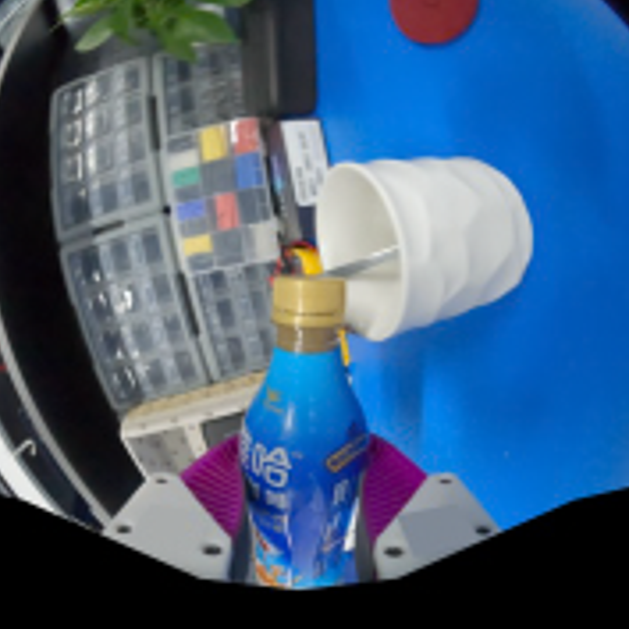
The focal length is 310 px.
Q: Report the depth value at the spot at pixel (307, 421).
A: 95 millimetres
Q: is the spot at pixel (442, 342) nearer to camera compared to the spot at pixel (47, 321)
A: yes
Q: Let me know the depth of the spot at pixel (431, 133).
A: 176 millimetres
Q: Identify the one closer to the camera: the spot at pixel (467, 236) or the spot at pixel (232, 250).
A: the spot at pixel (467, 236)
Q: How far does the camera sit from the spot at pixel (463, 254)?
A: 118 millimetres
